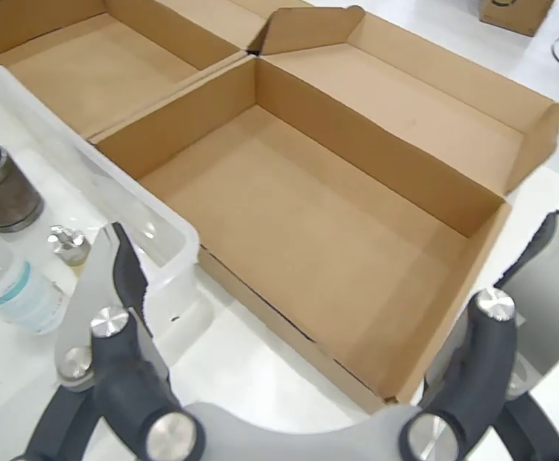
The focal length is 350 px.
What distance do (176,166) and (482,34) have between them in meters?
2.200

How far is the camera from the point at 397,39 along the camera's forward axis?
0.486m

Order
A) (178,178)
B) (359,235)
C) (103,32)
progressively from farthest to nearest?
(103,32), (178,178), (359,235)

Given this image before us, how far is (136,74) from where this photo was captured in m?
0.470

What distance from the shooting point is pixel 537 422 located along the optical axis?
0.077 metres

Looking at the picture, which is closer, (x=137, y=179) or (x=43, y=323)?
(x=43, y=323)

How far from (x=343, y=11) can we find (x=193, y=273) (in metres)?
0.438

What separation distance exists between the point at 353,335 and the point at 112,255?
237mm

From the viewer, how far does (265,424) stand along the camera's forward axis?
0.264 meters

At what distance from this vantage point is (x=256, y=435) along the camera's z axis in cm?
6.3

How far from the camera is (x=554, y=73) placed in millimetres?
1618

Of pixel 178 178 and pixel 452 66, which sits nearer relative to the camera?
pixel 178 178

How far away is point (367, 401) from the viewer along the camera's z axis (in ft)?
0.809

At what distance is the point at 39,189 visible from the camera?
37.2cm

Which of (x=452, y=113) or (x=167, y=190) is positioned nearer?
(x=167, y=190)

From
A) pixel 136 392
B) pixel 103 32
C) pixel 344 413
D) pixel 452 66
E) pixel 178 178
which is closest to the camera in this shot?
pixel 136 392

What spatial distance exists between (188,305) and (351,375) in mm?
142

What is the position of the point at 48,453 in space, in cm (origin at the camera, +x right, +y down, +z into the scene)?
(-4.9, 4.7, 7.9)

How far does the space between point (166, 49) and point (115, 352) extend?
52.6 cm

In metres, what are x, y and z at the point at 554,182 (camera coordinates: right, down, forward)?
(0.347, -0.059, 0.395)

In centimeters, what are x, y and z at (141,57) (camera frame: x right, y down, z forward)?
(-19.9, -24.6, 49.2)

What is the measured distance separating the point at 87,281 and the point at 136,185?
169mm

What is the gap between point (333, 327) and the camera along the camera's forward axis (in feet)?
0.995
